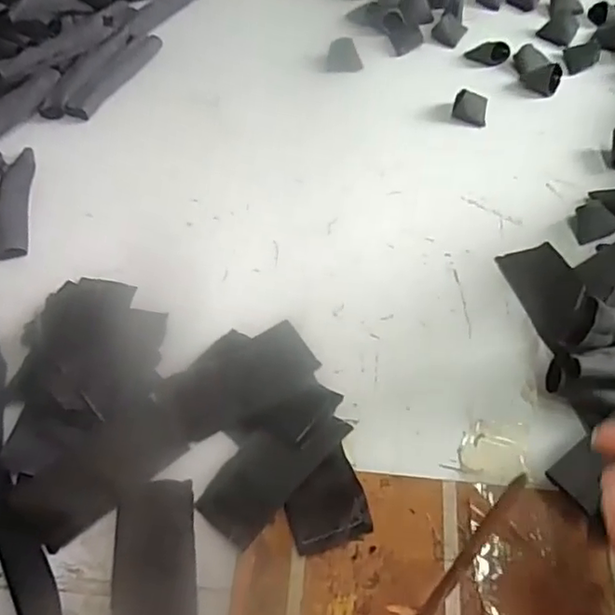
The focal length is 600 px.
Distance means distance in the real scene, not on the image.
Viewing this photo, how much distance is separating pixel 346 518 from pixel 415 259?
0.824ft

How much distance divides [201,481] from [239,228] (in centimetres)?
24.8

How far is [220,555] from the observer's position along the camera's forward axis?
15.68 inches

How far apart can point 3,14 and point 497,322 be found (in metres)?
0.62

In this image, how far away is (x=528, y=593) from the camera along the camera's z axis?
379mm

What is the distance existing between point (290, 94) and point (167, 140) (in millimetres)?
149

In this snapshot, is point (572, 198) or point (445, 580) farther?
point (572, 198)

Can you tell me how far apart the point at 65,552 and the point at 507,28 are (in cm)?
75.5

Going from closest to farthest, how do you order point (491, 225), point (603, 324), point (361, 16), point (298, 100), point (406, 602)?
point (406, 602) → point (603, 324) → point (491, 225) → point (298, 100) → point (361, 16)

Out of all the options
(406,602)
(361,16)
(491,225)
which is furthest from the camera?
(361,16)

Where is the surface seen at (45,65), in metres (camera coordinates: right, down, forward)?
(-0.292, -0.270, 0.667)

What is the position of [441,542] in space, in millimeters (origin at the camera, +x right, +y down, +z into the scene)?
(89, 156, 397)

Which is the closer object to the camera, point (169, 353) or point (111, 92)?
point (169, 353)

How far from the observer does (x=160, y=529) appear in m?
0.41

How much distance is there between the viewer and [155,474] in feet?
1.42

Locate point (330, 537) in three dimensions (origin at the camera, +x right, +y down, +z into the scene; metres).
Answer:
(0.015, 0.151, 0.393)

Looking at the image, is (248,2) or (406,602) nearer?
(406,602)

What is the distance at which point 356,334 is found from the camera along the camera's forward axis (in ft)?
1.66

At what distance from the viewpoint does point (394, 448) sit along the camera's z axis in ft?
1.47

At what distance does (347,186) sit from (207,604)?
0.40m

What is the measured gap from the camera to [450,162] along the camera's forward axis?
0.63 m

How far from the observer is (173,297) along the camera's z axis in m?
0.52

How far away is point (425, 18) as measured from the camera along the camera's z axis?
759 millimetres
